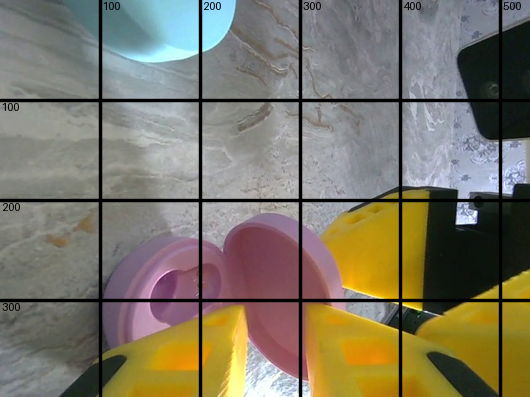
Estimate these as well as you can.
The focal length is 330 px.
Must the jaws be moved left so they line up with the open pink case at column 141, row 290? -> yes
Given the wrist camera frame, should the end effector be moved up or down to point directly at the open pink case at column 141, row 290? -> up
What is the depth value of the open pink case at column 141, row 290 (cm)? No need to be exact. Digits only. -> 8
